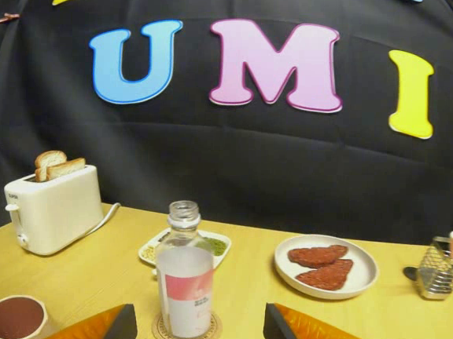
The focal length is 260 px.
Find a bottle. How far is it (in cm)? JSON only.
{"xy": [185, 249], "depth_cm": 22.2}
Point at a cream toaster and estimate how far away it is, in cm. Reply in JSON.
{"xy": [57, 210], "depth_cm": 46.7}
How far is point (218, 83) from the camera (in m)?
0.61
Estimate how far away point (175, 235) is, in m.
0.23
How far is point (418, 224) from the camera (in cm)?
59.6
